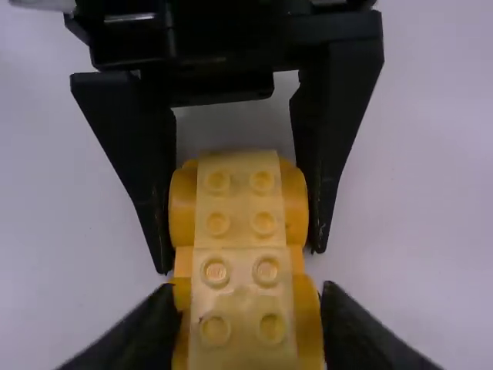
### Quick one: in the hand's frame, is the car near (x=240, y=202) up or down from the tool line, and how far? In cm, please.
Up 2.1 centimeters.

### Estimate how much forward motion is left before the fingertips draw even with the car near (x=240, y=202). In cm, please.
2.6 centimeters.

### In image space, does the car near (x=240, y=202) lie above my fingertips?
Yep.

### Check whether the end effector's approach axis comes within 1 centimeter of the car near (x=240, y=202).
Nope.

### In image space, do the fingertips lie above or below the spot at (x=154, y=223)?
Below.

